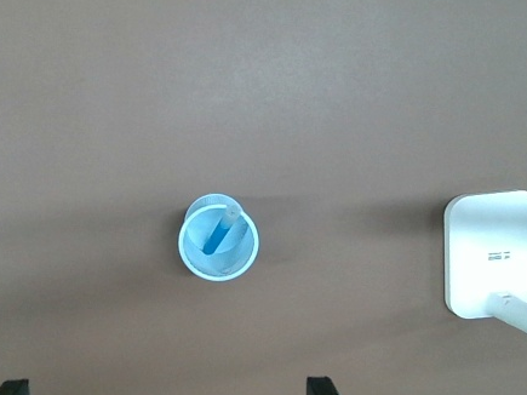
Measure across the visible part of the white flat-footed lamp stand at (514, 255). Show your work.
True size: about 17.1 cm
Endpoints: (514, 192), (514, 326)
Apparent size = 326 - 192 = 134 px
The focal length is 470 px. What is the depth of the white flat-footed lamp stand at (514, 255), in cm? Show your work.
Distance = focal length * true size / apparent size = 470 * 17.1 / 134 = 60.0 cm
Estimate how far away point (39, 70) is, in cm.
59.2
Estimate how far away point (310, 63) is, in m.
0.589
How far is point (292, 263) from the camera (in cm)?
63.2
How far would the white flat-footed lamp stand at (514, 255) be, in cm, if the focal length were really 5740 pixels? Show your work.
Distance = focal length * true size / apparent size = 5740 * 17.1 / 134 = 732.5 cm
